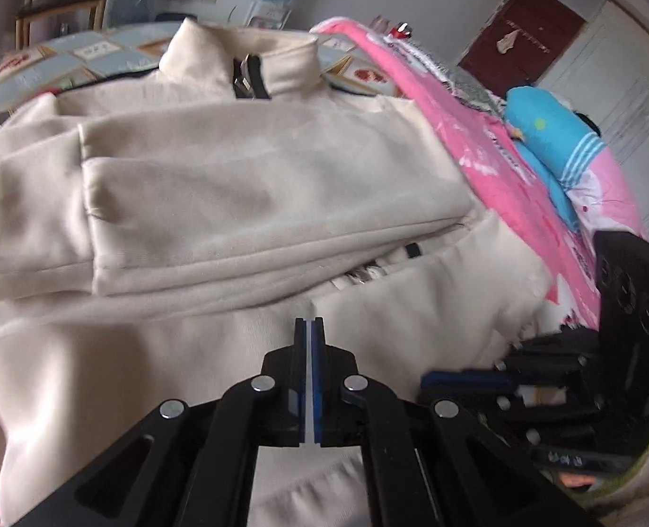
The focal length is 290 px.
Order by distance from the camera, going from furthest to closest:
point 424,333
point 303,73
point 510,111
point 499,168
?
point 510,111 > point 499,168 > point 303,73 > point 424,333

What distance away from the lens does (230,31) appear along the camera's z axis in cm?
24.5

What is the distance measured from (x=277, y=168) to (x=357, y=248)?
0.281ft

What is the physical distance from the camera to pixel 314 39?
26.7 centimetres

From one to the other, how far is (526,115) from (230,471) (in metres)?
1.212

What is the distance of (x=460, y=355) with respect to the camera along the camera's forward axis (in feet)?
0.605

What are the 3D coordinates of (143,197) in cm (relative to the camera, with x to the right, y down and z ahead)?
(-10.0, -3.7, 13.6)

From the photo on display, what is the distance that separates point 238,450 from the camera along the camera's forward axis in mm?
52

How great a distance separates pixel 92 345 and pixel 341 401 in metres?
0.110

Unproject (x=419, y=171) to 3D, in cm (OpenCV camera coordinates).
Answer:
(10.3, -9.8, 29.0)

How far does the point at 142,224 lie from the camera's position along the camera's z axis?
12.9cm

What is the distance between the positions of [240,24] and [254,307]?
6.195 feet

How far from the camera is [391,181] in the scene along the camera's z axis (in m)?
0.258

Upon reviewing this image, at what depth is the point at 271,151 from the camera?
0.705 feet

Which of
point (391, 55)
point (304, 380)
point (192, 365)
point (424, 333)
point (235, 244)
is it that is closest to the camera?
point (304, 380)

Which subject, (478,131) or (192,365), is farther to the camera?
(478,131)

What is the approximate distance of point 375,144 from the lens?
0.278 meters

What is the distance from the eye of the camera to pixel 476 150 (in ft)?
1.468

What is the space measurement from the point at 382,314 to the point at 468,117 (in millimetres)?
674

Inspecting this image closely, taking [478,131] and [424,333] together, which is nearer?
[424,333]

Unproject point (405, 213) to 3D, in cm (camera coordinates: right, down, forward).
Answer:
(6.3, -3.8, 21.6)

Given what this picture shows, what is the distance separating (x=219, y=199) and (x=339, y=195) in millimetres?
91

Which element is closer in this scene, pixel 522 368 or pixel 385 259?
pixel 522 368
